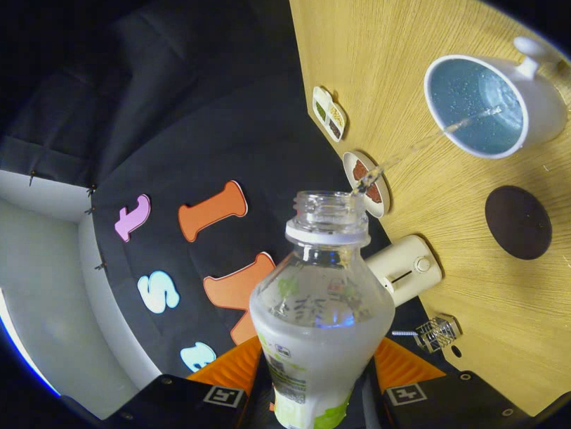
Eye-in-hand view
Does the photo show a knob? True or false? True.
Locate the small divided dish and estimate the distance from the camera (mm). [329, 113], 542 millimetres
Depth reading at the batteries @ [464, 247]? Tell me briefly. No batteries in view, so I can't say.
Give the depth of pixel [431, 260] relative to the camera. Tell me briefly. Pixel [431, 260] sits about 331 millimetres away.
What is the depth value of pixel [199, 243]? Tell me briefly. It's 813 millimetres away.
